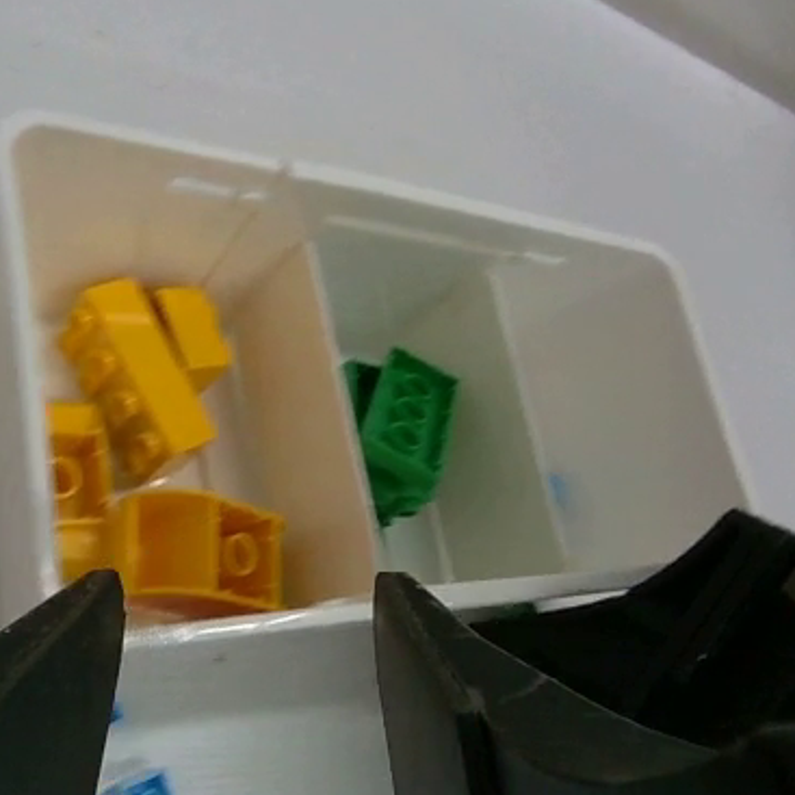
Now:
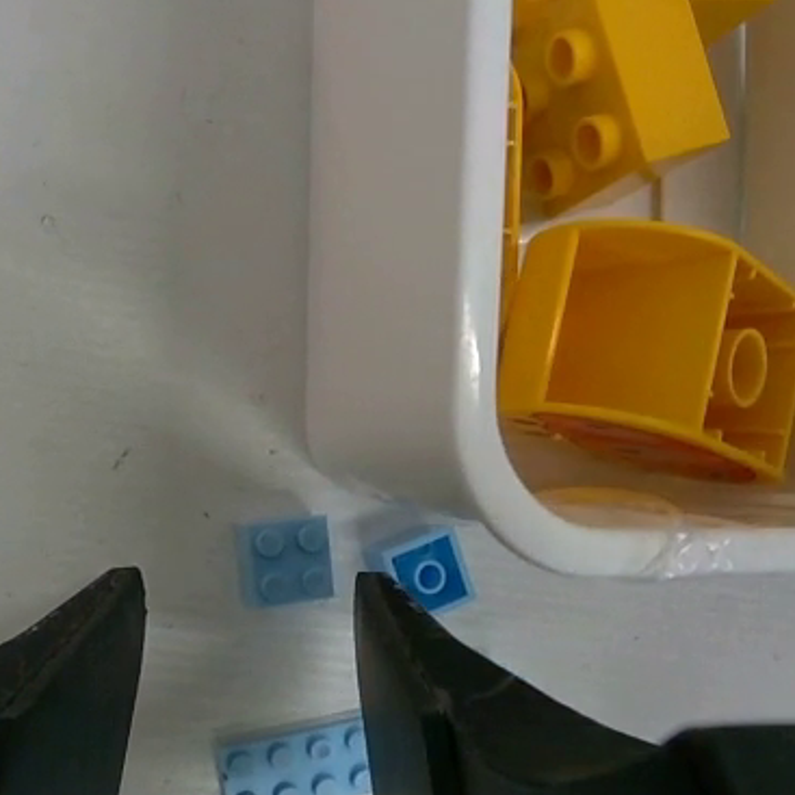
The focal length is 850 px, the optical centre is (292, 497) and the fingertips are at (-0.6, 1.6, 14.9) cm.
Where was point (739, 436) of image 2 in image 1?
[247, 591]
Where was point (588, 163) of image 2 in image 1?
[146, 456]
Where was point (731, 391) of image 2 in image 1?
[234, 567]
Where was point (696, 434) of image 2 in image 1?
[211, 593]
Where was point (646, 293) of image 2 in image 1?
[178, 523]
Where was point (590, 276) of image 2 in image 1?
[149, 518]
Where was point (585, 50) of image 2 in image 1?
[132, 399]
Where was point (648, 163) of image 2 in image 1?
[176, 454]
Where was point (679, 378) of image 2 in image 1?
[200, 565]
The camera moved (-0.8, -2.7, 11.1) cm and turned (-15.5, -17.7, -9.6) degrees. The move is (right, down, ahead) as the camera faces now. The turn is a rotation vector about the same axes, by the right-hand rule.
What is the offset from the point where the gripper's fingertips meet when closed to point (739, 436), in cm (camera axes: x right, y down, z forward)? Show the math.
In image 1: (247, 591)
Lens distortion: small
Without the rotation = (247, 591) rotated by (15.5, 17.7, 9.6) degrees = (520, 372)
Disparity in x = 520 - 739 = -219 px
Pixels from centre = 520 - 292 = 228 px
Depth = (focal length * move right - pixels from centre * move ahead) / disparity = (850 * (-0.8) - 228 * 11.1) / (-219) = (-680 - 2530.8) / (-219) = -3210.8 / (-219) = 14.7 cm
Right of the camera = (x - centre x) * depth / focal length = (739 - 292) * 14.7 / 850 = 7.7 cm
Down from the camera = (y - centre y) * depth / focal length = (436 - 497) * 14.7 / 850 = -1.1 cm
Offset = (right, down, depth) - fingertips = (7.7, -1.1, 14.7) - (-0.6, 1.6, 14.9) = (8.3, -2.7, -0.2) cm
Is that point where the fingertips would close? no
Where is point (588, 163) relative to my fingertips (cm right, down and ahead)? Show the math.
In image 1: (146, 456)
Lens distortion: small
Without the rotation = (146, 456) rotated by (15.5, 17.7, 9.6) degrees = (440, 214)
Disparity in x = 440 - 588 = -148 px
Pixels from centre = 440 - 292 = 148 px
Depth = (focal length * move right - pixels from centre * move ahead) / disparity = (850 * (-0.8) - 148 * 11.1) / (-148) = (-680 - 1642.8) / (-148) = -2322.8 / (-148) = 15.7 cm
Right of the camera = (x - centre x) * depth / focal length = (588 - 292) * 15.7 / 850 = 5.5 cm
Down from the camera = (y - centre y) * depth / focal length = (163 - 497) * 15.7 / 850 = -6.2 cm
Offset = (right, down, depth) - fingertips = (5.5, -6.2, 15.7) - (-0.6, 1.6, 14.9) = (6.1, -7.8, 0.8) cm
Is that point where the fingertips would close? no
